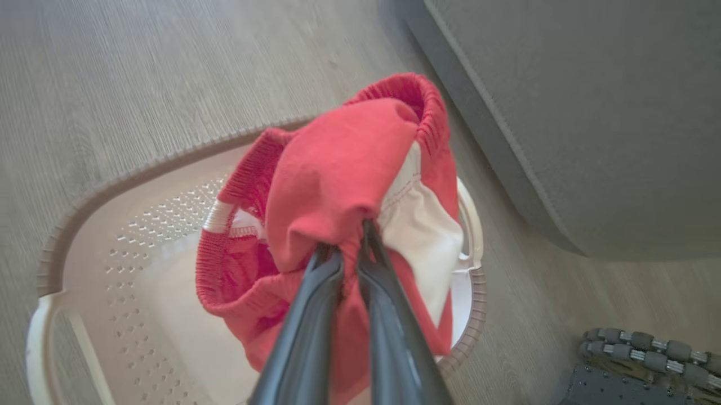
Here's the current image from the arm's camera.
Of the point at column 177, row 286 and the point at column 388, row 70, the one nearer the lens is the point at column 177, row 286.
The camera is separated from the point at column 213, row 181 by 223 mm.
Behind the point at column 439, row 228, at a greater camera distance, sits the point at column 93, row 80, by 231 mm.
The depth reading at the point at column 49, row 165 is 297 mm.
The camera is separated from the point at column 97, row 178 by 307 mm.
